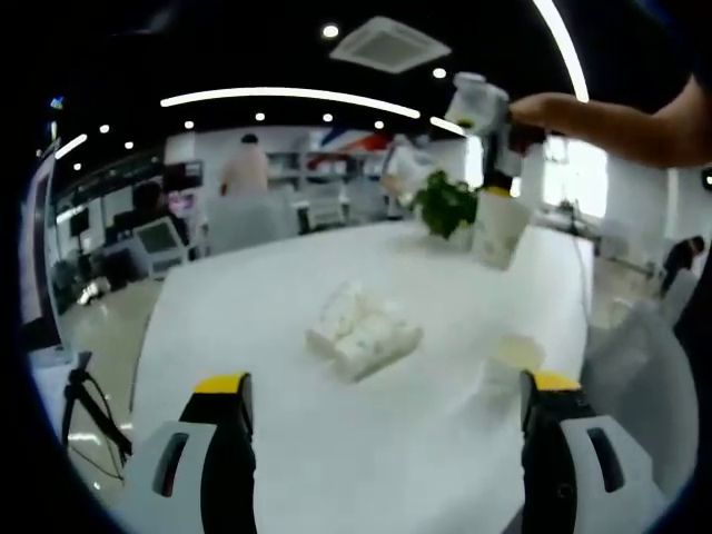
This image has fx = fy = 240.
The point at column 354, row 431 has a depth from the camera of 24 centimeters.
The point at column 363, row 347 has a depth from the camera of 31 centimeters.
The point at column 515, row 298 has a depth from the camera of 54 centimeters.
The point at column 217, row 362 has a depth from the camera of 32 centimeters.
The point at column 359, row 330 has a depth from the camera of 34 centimeters.
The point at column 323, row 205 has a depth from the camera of 297 centimeters.
